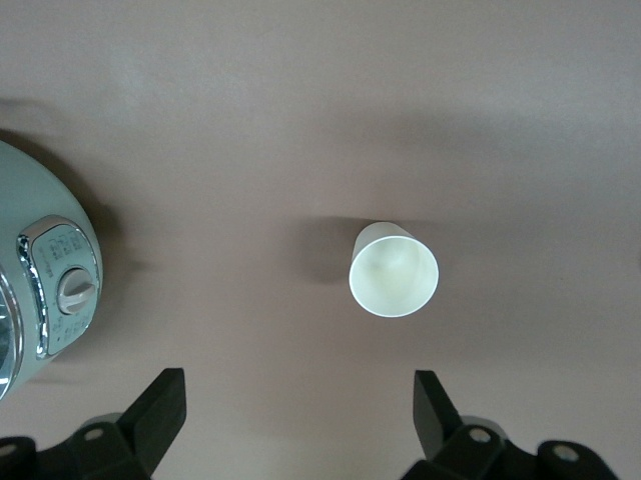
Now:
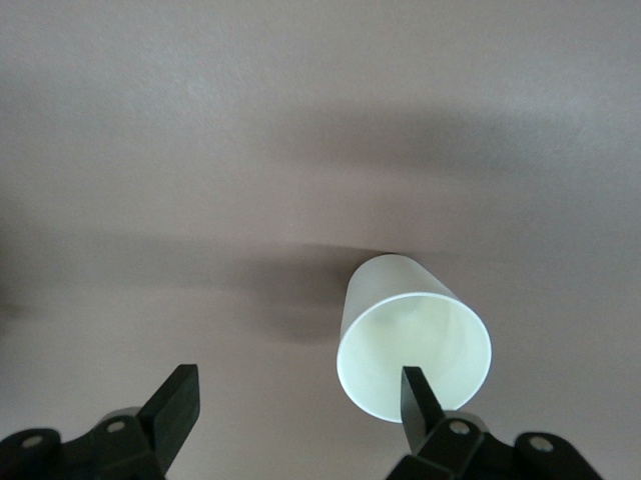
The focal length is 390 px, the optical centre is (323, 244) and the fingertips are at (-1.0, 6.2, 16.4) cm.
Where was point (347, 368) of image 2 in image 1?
[354, 287]
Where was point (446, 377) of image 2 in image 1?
[414, 295]
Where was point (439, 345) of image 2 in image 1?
[412, 279]
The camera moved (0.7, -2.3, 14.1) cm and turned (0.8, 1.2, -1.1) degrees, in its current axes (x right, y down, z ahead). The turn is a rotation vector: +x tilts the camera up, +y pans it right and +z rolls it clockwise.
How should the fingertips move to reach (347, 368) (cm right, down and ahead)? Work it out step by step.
Same point in image 1: (354, 287)
Lens distortion: small
With the camera's turn undone = (354, 287) rotated by (-0.8, -1.2, 1.1) degrees = (345, 293)
Parallax in y = 293 − 368 = -75 px
Pixels from centre = 293 − 244 = 49 px
Depth = (focal length × move down − pixels from centre × move ahead) ÷ parallax = (390 × (-2.3) − 49 × 14.1) ÷ (-75) = (-897 − 690.9) ÷ (-75) = -1587.9 ÷ (-75) = 21.2 cm
Right of the camera = (x − centre x) × depth ÷ focal length = (347 − 323) × 21.2 ÷ 390 = 1.3 cm
Down from the camera = (y − centre y) × depth ÷ focal length = (368 − 244) × 21.2 ÷ 390 = 6.7 cm
From the fingertips = (right, down, depth) − fingertips = (1.3, 6.7, 21.2) − (-1.0, 6.2, 16.4) = (2.3, 0.5, 4.8) cm
Between the fingers? no
